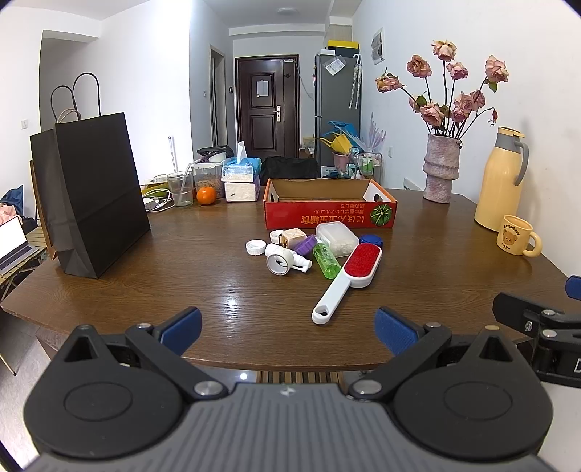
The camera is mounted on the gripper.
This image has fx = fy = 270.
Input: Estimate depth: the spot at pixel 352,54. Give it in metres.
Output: approximately 2.741 metres
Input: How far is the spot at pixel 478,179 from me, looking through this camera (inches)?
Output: approximately 36.1 inches
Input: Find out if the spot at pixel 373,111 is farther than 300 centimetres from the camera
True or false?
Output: false
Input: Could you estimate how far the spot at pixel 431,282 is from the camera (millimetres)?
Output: approximately 455 millimetres
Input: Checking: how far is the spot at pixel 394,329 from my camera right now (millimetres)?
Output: approximately 115 millimetres
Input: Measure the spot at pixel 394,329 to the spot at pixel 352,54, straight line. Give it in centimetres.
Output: approximately 362.4 centimetres
